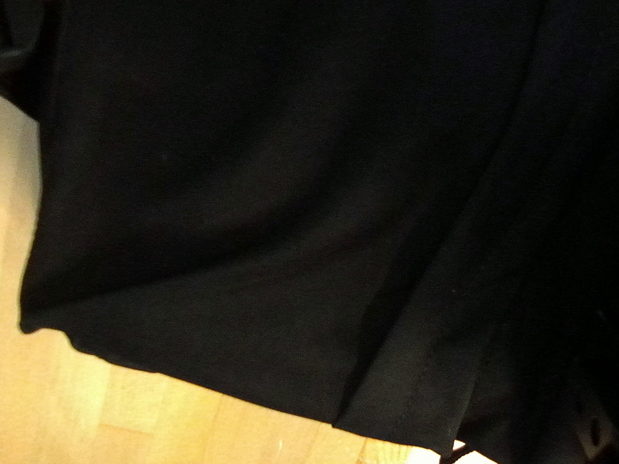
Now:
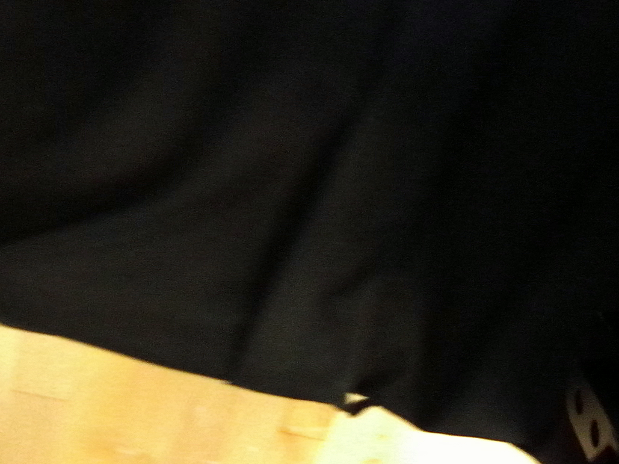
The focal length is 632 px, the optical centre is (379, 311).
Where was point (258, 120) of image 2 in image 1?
[388, 168]
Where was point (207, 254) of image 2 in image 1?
[325, 297]
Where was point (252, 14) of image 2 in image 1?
[387, 68]
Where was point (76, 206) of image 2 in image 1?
[199, 250]
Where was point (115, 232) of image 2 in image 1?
[238, 276]
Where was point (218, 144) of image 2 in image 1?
[346, 191]
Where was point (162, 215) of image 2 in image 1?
[285, 259]
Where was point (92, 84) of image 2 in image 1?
[224, 134]
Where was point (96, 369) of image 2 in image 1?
[181, 404]
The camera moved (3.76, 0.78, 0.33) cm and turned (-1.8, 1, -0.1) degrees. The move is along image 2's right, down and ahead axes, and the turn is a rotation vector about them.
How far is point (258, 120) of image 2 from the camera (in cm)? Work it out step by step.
Match in image 1: (388, 168)
Lens distortion: small
Corrected for the turn = (388, 168) rotated by (1.8, -1, 0.1) degrees = (377, 147)
Parallax in x = 377 - 258 = 119 px
Pixels from centre = 377 - 379 = -2 px
Depth = (focal length * move right - pixels from centre * move ahead) / parallax = (632 * 3.76 - (-2) * 0.33) / 119 = (2376.32 - (-0.66)) / 119 = 2376.98 / 119 = 20.0 cm
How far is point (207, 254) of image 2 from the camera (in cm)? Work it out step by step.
Match in image 1: (325, 297)
Lens distortion: small
Corrected for the turn = (325, 297) rotated by (1.8, -1, 0.1) degrees = (314, 277)
Parallax in x = 314 - 207 = 107 px
Pixels from centre = 314 - 379 = -65 px
Depth = (focal length * move right - pixels from centre * move ahead) / parallax = (632 * 3.76 - (-65) * 0.33) / 107 = (2376.32 - (-21.45)) / 107 = 2397.77 / 107 = 22.4 cm
